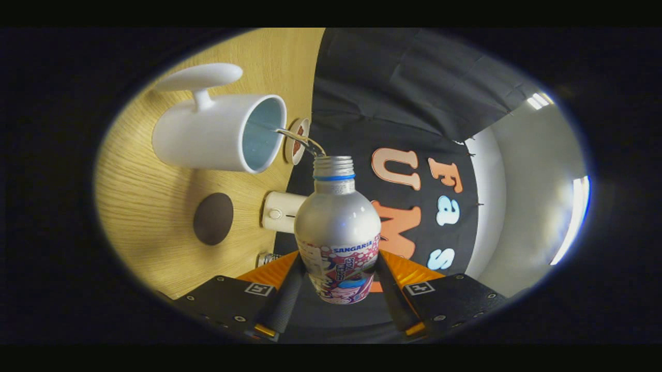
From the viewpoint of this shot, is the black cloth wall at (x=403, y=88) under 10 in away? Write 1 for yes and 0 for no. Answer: 0
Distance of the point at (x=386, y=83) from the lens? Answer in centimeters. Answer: 69.4 cm
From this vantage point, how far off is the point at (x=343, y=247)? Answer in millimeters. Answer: 101 mm
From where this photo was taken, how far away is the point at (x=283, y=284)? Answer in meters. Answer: 0.089 m
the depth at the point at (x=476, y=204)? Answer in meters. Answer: 0.900 m
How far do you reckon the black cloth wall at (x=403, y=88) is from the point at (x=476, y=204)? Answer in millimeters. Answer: 1006 mm
